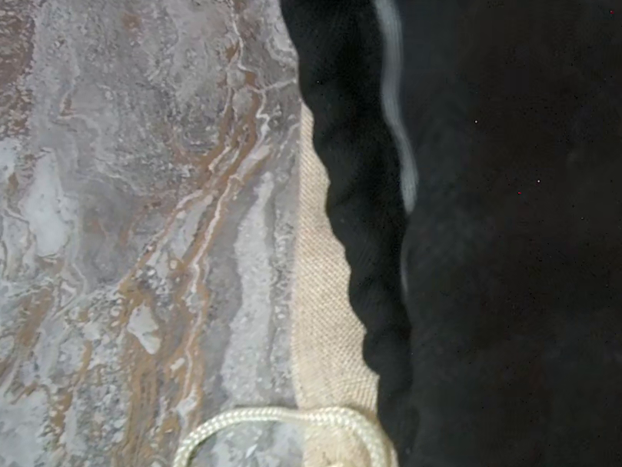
### Which is farther away in this picture, the spot at (60, 42) or the spot at (290, 438)?
the spot at (60, 42)

### Could you estimate how far the spot at (245, 136) is from the camera?
approximately 19.8 cm

### Depth reading at the spot at (120, 122)?
approximately 22.2 cm

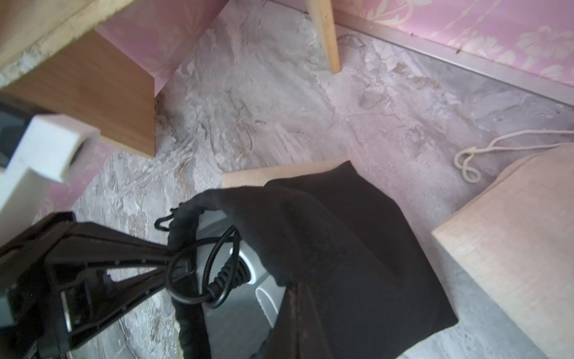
### Which is farther away in this picture, the spot at (424, 148) or the spot at (142, 347)?
the spot at (142, 347)

### Could you estimate how far the spot at (489, 157) is from the camera?
approximately 24.5 cm

### Depth reading at the spot at (85, 2)?
approximately 20.4 cm

